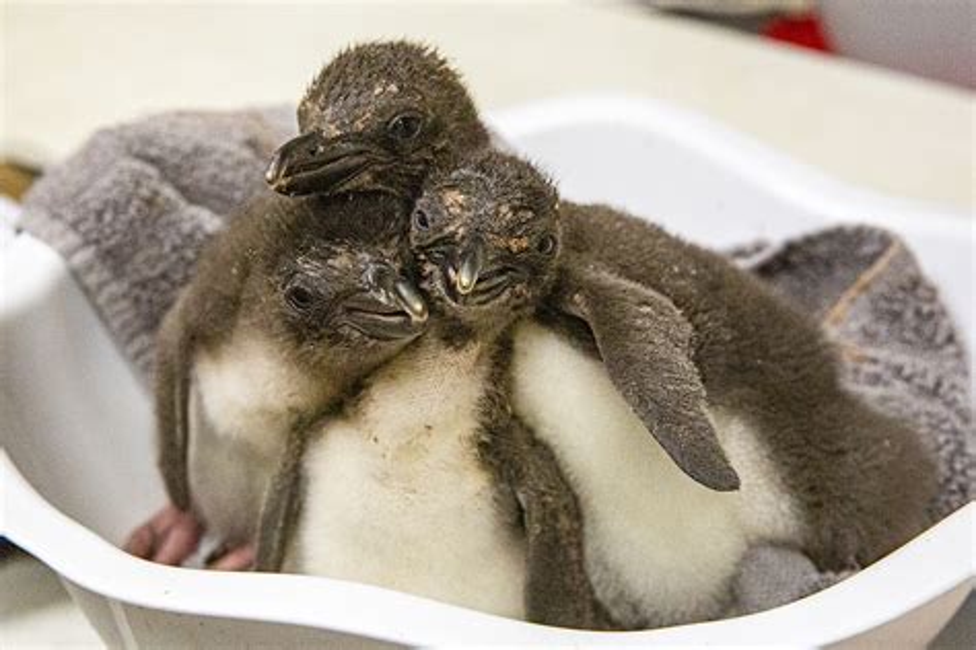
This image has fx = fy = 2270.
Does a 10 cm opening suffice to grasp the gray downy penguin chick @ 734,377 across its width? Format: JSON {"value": false}
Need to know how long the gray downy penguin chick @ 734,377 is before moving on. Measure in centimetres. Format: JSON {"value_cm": 36.0}
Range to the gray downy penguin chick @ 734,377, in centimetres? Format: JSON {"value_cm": 109.3}
